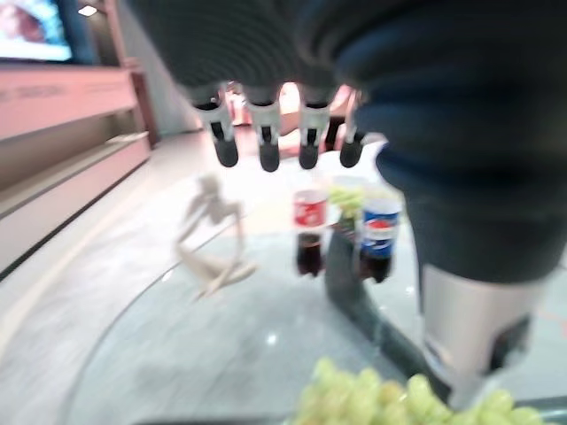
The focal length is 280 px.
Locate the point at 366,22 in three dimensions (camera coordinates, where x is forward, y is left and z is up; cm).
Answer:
(4.7, -1.4, 3.6)

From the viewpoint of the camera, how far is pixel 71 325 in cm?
91.1

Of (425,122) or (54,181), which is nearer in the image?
(425,122)

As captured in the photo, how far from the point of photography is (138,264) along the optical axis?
1.232 metres

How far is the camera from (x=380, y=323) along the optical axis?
387 millimetres

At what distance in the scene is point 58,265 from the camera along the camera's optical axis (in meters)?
1.256

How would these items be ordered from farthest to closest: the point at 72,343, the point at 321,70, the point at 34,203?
1. the point at 34,203
2. the point at 72,343
3. the point at 321,70

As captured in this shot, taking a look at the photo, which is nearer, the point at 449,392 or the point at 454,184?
the point at 454,184

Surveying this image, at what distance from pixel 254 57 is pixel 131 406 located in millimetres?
385

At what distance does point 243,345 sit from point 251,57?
36.6 cm

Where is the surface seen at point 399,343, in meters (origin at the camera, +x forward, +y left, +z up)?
(0.359, -0.146, -0.147)

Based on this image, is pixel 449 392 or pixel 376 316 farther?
pixel 376 316

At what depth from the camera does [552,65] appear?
0.113ft

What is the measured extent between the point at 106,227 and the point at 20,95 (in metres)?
0.766

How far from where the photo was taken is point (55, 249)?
139.5 cm

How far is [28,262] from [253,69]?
1.719m

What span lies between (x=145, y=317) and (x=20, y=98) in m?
1.677

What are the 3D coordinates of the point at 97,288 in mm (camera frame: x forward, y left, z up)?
(1090, 744, -227)

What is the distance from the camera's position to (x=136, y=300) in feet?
1.483

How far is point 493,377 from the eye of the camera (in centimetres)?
8.8

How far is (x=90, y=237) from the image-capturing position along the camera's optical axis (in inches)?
58.54

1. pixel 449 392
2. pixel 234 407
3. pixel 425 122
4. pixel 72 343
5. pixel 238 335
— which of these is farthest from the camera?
pixel 72 343

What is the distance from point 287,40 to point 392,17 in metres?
0.029
